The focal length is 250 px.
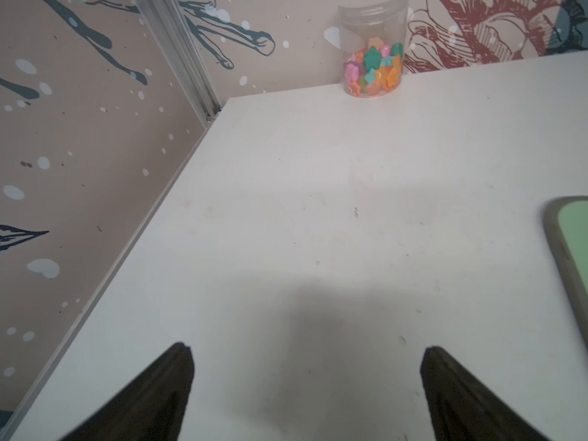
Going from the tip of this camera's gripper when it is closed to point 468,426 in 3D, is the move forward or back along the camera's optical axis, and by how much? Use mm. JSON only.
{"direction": "back", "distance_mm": 28}

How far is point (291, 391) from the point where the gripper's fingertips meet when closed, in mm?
85

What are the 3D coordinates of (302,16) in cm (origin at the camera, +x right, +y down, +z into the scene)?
(1.4, -29.3, 37.4)

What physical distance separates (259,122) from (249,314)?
0.941 ft

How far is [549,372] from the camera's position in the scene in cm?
12.9

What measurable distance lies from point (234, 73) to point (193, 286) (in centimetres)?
38.7

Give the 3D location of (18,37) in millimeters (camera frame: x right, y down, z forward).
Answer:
(-276, -173, 265)

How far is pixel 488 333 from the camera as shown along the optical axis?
146mm

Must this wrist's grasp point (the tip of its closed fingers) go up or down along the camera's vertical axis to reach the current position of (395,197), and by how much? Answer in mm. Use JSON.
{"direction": "up", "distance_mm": 69}

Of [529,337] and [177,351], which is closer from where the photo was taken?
[177,351]

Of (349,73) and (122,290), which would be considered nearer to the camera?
(122,290)

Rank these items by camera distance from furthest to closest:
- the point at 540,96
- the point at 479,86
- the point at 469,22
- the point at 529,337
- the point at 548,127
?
the point at 469,22 → the point at 479,86 → the point at 540,96 → the point at 548,127 → the point at 529,337

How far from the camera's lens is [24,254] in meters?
0.268

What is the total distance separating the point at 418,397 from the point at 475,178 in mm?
179

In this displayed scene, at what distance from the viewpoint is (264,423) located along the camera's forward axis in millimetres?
155

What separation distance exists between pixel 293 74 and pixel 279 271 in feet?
1.191

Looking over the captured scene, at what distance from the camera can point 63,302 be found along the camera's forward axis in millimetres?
297

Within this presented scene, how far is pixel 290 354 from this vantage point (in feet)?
0.572

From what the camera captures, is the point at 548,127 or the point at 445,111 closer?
the point at 548,127

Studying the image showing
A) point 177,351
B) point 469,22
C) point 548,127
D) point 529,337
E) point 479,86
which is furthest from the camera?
point 469,22

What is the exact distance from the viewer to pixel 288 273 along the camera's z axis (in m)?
0.212

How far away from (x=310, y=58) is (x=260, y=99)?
0.352ft

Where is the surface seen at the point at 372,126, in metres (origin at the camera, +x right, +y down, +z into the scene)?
(0.100, -0.111, 0.305)

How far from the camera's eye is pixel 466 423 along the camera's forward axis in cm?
6.9

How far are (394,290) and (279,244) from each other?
107mm

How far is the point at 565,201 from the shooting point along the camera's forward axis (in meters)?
0.175

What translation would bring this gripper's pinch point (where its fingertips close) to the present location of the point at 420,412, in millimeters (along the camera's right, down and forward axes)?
(65, 52, 40)
